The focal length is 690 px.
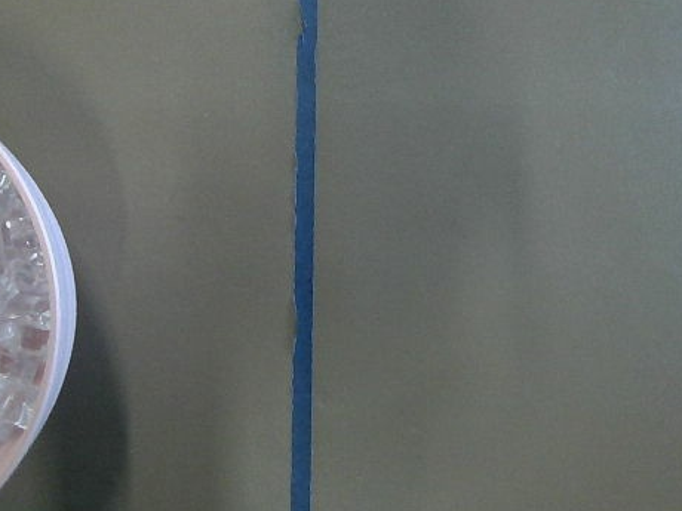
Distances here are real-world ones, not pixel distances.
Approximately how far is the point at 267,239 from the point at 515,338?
13.4 cm

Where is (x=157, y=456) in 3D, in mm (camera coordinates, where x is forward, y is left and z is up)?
(344, 93, -103)

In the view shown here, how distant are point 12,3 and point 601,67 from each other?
298 millimetres

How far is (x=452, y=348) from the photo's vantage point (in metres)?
0.35

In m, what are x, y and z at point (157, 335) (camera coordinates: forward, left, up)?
(0.344, 0.093, -0.041)

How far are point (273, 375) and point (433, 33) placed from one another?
19.0 cm

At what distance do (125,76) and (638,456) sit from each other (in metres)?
0.32

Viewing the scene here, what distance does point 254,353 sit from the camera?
0.34 m

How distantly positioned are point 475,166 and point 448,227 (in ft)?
0.11

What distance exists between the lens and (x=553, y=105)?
0.35 meters

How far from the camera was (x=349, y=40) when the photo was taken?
34.5 cm

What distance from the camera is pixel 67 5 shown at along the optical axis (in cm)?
34.3

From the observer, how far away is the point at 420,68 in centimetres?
34.6

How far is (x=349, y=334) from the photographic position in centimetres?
34.6

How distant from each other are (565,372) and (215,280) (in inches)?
7.15

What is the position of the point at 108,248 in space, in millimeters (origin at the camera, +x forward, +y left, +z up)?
(343, 118, 4)

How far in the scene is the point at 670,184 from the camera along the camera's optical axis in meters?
0.35

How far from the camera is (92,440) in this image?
0.34m
